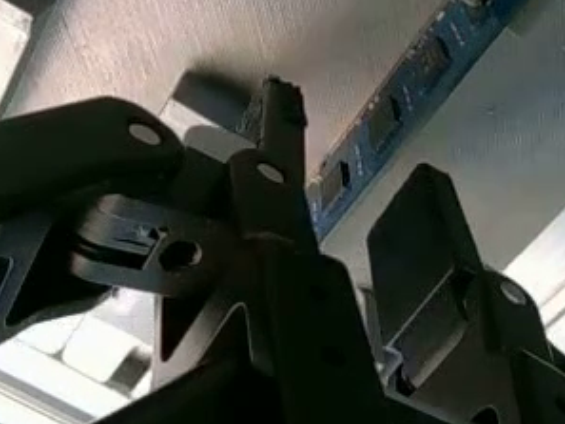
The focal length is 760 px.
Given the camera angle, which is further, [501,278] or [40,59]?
[40,59]

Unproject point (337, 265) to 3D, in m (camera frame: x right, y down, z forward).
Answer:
(0.007, 0.007, 0.101)

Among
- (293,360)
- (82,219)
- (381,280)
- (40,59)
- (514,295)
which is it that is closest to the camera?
(293,360)

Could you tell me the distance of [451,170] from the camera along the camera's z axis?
172 mm

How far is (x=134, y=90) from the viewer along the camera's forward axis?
16.6 cm

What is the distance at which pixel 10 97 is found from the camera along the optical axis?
0.167 meters

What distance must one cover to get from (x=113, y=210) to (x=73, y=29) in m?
0.072

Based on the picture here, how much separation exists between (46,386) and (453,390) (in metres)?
0.151

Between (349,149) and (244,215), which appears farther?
(349,149)

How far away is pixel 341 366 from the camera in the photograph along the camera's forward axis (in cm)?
8.4

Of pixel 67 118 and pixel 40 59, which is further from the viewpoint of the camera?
pixel 40 59

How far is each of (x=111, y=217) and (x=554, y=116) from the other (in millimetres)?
104

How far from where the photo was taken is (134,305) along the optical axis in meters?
0.200

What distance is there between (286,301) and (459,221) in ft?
0.194

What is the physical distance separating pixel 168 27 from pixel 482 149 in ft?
0.241

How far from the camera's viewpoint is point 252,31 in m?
0.158

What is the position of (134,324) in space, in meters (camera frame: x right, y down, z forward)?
(-0.040, 0.030, 0.205)

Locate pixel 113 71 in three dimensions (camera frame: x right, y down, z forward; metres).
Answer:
(-0.037, -0.031, 0.164)

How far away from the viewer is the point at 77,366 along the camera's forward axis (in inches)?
8.69

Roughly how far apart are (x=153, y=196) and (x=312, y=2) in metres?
0.067

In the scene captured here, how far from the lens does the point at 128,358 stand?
220mm

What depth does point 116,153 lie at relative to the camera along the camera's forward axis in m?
0.105

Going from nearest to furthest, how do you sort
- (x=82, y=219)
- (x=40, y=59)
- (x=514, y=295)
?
(x=82, y=219), (x=514, y=295), (x=40, y=59)
